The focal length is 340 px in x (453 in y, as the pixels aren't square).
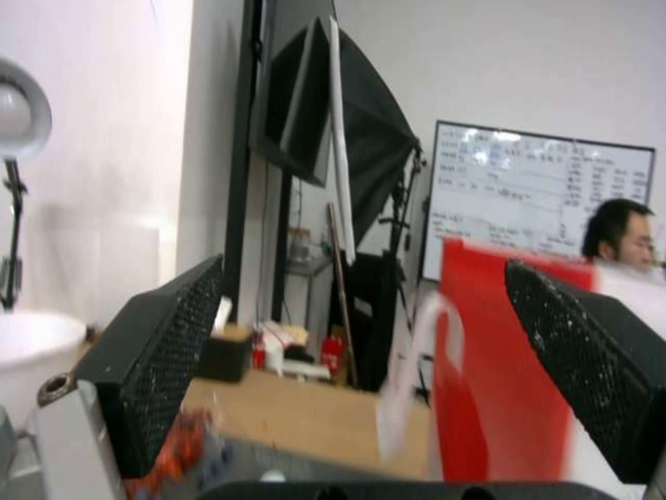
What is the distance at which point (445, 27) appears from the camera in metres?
2.47

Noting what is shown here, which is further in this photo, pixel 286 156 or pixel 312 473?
pixel 286 156

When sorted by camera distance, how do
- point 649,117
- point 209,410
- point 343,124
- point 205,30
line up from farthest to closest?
point 649,117, point 343,124, point 205,30, point 209,410

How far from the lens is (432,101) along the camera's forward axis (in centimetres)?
250.1

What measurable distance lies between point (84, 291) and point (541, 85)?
2806mm

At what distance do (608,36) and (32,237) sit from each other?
3265 mm

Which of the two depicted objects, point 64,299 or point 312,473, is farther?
point 64,299

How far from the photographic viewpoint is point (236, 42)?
0.99 metres

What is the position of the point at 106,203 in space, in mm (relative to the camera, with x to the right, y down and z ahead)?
(-577, -87, 847)

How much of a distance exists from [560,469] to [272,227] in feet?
4.08

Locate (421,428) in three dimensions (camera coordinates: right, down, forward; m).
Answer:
(0.181, 0.277, 0.688)

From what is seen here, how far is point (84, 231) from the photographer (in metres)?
0.86

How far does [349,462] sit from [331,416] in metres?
0.13

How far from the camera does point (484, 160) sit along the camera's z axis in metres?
2.38

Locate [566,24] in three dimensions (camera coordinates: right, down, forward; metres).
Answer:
(1.653, -1.193, 2.360)

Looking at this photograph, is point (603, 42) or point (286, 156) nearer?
point (286, 156)

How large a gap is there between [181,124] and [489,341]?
0.81 metres

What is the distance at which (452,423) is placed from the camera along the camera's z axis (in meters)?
0.24

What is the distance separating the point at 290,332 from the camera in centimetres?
137.6

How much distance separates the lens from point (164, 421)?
0.08 metres

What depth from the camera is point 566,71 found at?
237.0 cm

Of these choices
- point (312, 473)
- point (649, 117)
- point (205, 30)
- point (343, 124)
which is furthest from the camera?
point (649, 117)

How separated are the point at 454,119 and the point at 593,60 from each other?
3.240 feet
